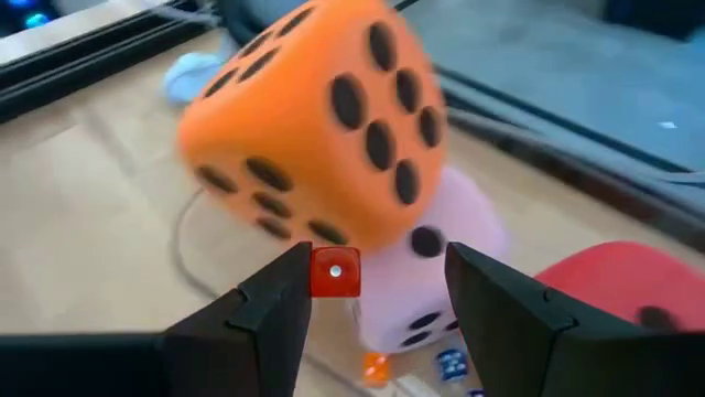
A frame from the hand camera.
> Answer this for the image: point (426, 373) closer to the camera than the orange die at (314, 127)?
no
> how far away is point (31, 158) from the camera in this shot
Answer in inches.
The depth is 12.8in.
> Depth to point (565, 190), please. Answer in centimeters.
That's 28.1cm.
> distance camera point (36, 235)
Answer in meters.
Roughly 0.272m from the viewpoint.
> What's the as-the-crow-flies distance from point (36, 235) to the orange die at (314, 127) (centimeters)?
They're about 29.0cm apart.
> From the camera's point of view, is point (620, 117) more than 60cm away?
yes
